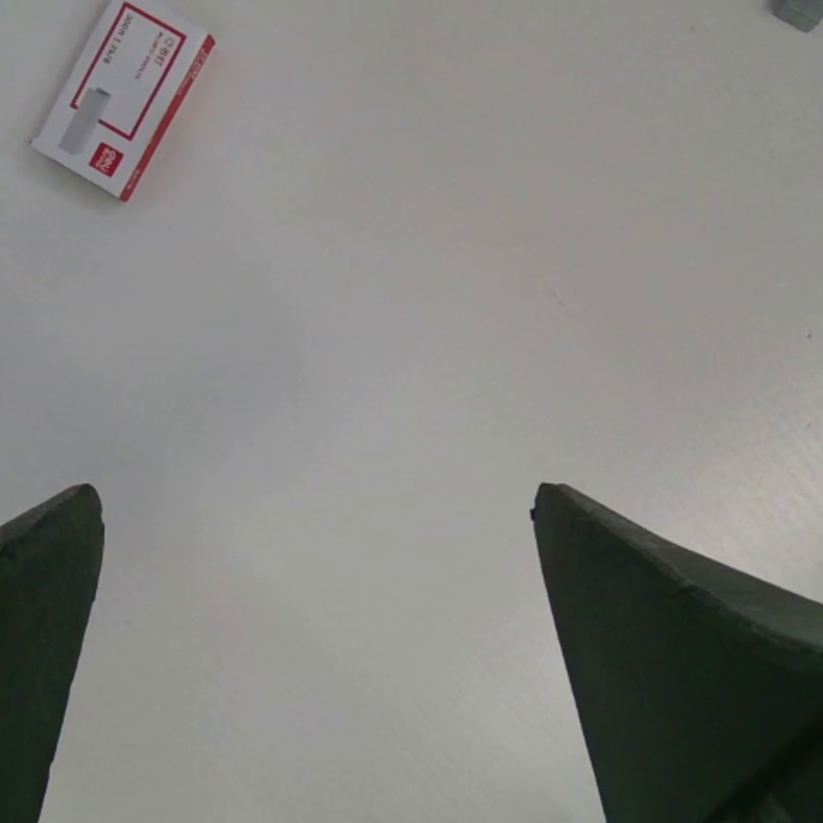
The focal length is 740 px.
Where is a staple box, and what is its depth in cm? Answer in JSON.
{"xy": [124, 98], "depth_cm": 27.1}
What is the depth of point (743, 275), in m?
0.262
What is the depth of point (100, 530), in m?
0.150
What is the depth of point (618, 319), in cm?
26.7
